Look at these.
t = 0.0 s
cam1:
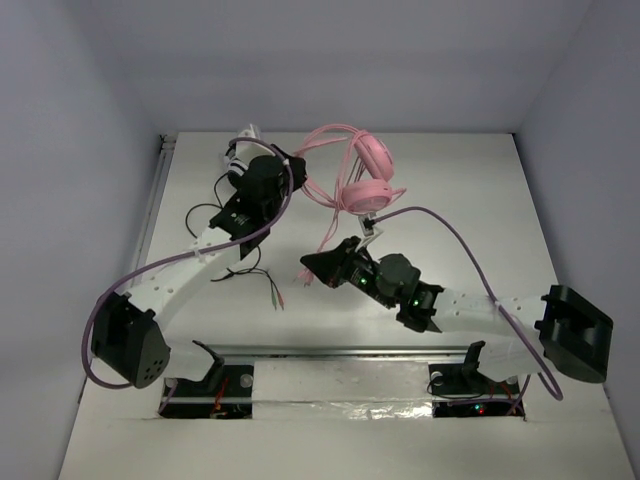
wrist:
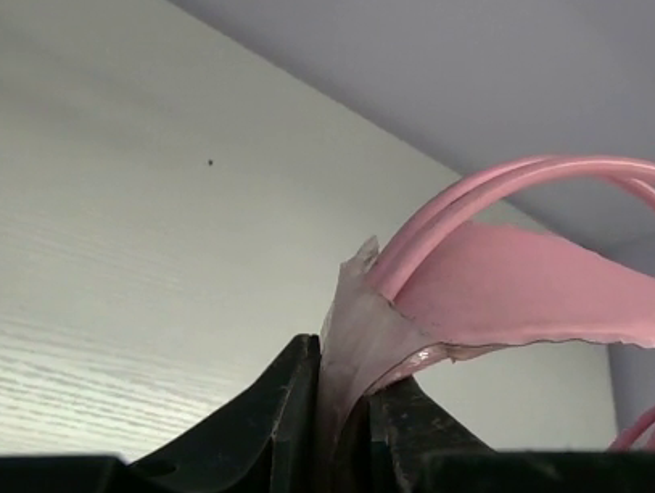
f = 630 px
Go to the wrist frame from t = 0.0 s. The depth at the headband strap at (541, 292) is 12 cm.
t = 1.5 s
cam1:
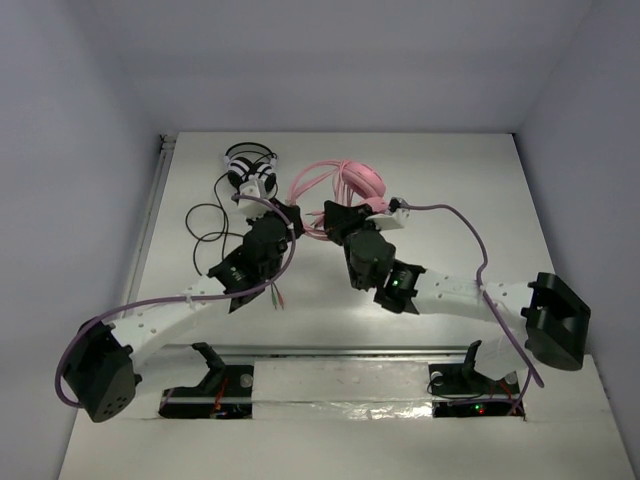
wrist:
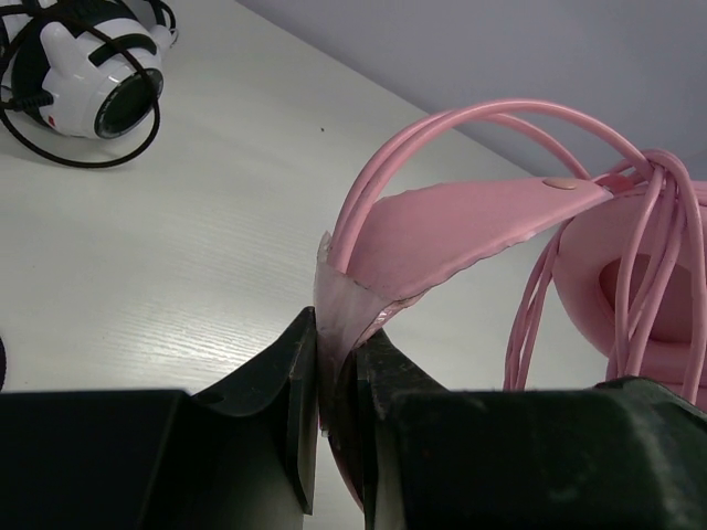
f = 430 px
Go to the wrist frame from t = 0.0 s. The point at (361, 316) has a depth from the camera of 12 cm.
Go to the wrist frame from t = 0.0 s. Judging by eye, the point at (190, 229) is 47 cm from the camera.
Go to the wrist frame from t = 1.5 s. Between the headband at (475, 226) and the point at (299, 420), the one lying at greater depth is the headband at (475, 226).
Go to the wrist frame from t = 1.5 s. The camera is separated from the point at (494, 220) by 14 cm.
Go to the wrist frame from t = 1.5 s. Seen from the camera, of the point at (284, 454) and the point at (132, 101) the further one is the point at (132, 101).
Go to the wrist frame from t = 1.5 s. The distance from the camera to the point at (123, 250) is 32 cm.
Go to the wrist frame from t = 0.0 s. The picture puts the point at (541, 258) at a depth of 13 cm.
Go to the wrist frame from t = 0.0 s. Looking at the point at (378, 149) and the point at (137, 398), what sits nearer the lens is the point at (137, 398).
